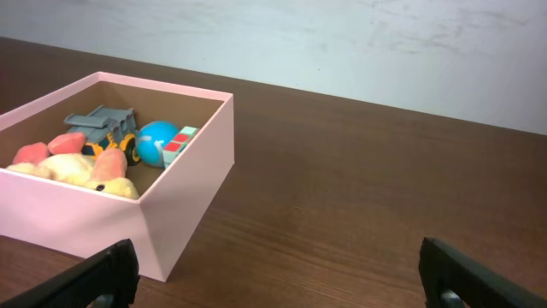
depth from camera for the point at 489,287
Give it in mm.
60 mm.

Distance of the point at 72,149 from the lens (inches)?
The point at 72,149 sits about 10.9 in away.

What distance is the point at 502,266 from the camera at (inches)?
I'd estimate 11.1 in.

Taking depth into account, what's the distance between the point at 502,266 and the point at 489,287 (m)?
The distance is about 0.305 m.

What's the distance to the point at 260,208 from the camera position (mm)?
Maybe 323 mm.

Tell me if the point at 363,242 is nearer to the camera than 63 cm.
yes

